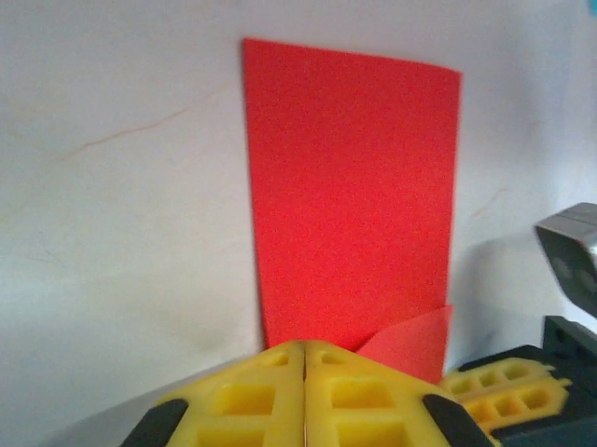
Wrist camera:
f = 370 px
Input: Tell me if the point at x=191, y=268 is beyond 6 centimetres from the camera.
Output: yes
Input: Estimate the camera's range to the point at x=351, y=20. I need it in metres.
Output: around 0.117 metres
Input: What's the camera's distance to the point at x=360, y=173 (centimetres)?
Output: around 12.7 centimetres
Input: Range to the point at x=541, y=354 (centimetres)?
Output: around 16.8 centimetres
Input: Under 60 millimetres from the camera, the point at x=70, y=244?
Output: no
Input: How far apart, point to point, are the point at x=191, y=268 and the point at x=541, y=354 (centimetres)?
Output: around 16.6 centimetres
